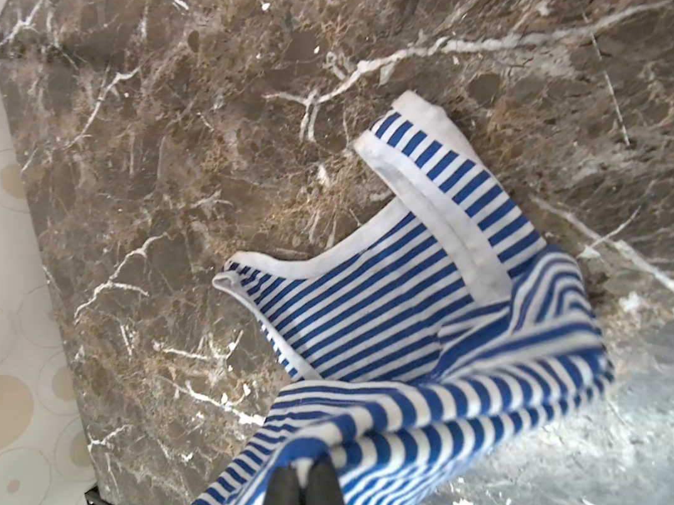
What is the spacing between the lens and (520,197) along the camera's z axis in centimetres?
22.4

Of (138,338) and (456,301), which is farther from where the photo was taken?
(138,338)

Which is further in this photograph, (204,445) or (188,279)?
(204,445)

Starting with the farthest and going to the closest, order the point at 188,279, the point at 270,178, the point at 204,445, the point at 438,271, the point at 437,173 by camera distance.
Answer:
1. the point at 204,445
2. the point at 188,279
3. the point at 270,178
4. the point at 438,271
5. the point at 437,173

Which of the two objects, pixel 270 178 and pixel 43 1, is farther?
pixel 43 1

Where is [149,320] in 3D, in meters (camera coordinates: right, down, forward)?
(-0.215, 0.071, 0.467)

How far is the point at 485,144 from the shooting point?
0.230 m

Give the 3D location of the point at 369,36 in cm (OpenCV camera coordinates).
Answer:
(1.9, -12.2, 25.5)

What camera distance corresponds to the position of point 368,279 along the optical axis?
285 millimetres

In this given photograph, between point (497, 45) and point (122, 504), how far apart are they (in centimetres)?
72.2

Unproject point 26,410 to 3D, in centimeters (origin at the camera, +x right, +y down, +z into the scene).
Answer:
(-50.2, 23.7, 64.5)

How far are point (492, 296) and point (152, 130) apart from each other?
34.2cm

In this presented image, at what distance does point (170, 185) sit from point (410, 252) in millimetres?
255

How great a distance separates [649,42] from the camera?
186 mm

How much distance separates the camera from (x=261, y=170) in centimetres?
32.6

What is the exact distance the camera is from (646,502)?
218mm

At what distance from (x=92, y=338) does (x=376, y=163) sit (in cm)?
51.6

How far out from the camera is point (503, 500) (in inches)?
10.23

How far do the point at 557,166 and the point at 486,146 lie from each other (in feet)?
0.114

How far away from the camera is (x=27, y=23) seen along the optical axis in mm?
529

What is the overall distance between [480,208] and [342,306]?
118 millimetres

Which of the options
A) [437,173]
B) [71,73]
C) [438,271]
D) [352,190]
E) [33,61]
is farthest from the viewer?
[33,61]

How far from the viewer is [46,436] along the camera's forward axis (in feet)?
2.172
